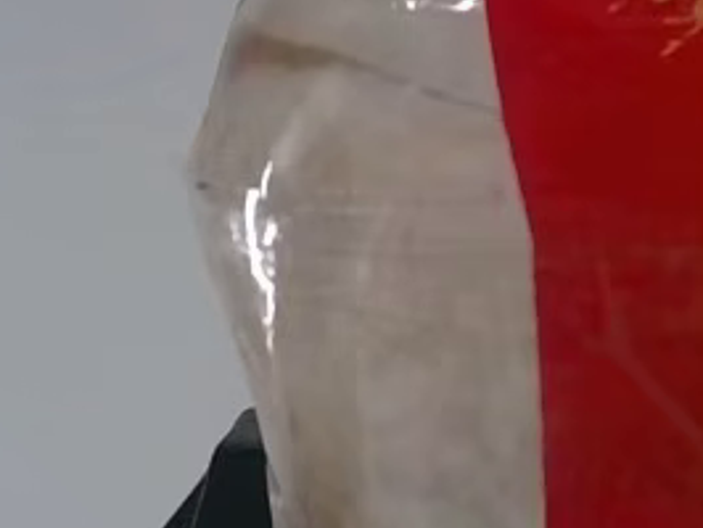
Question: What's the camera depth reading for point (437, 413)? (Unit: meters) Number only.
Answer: 0.058

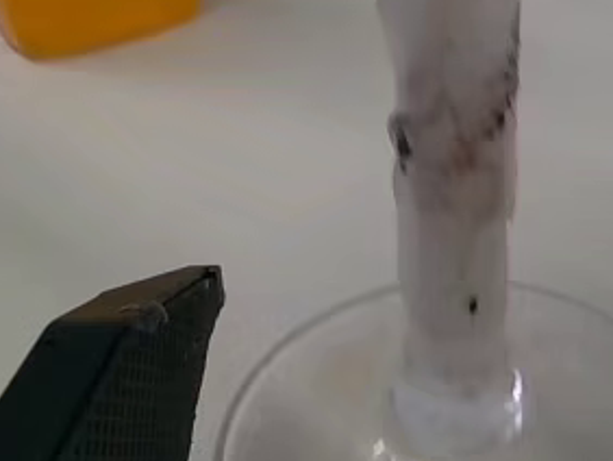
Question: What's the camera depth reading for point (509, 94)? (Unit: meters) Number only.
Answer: 0.077

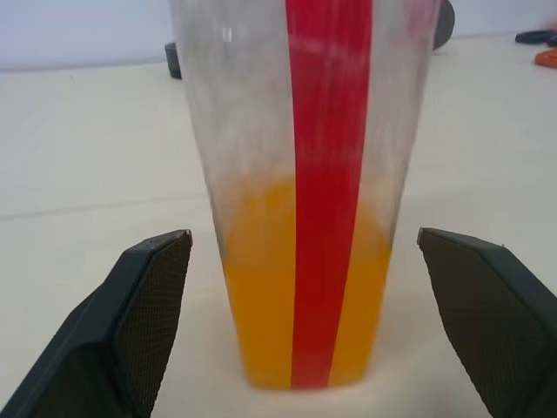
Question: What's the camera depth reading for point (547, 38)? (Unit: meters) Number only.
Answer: 0.460

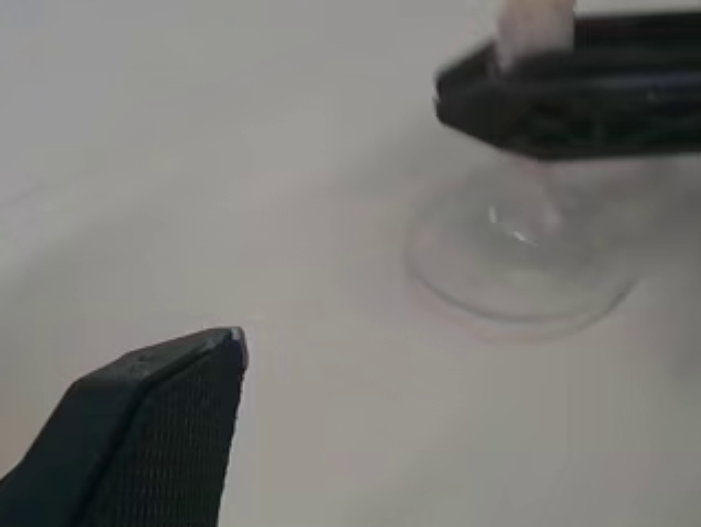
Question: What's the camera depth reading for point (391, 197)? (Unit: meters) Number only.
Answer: 0.271

